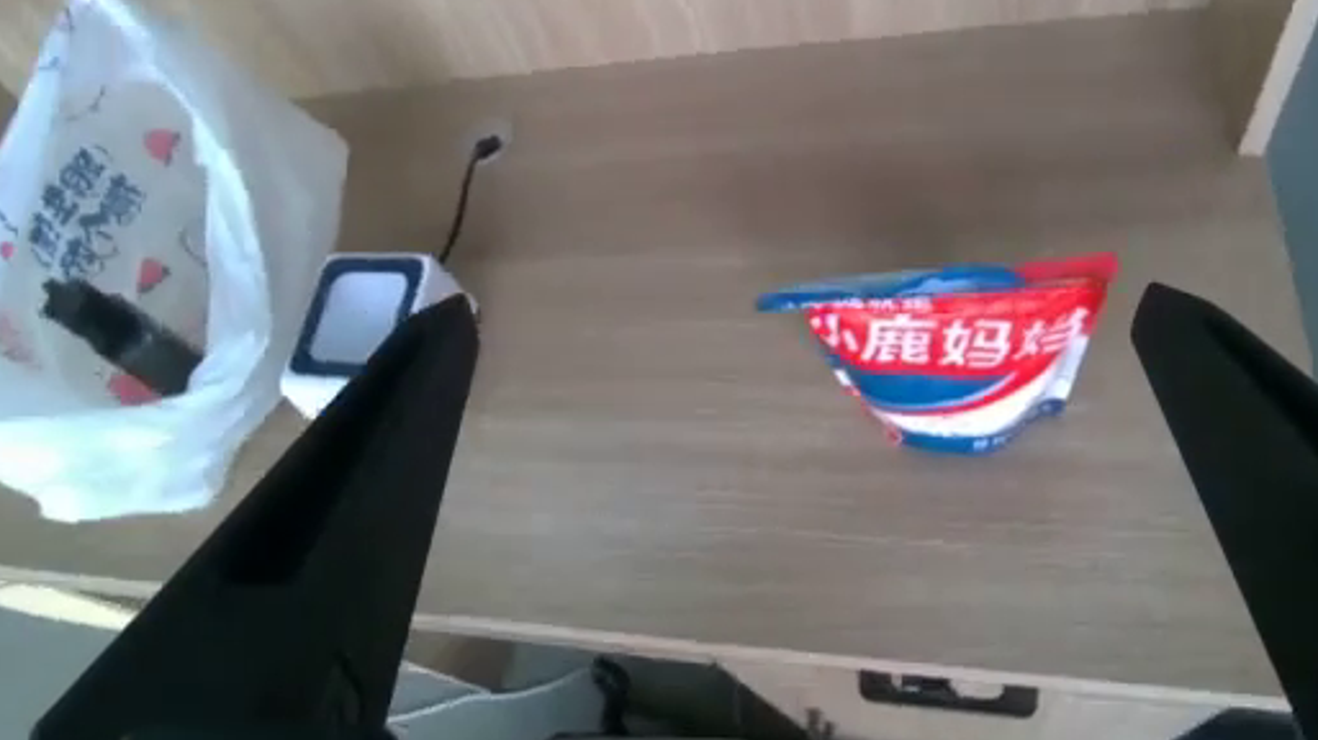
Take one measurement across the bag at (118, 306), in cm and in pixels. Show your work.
Actual span ≈ 32.3 cm
Opposite edges: (28, 491), (235, 69)
Span in the image = √((235 − 28)² + (491 − 69)²) = 470 px
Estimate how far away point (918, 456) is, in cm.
49.4
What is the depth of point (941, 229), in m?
0.574
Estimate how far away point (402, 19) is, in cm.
73.2
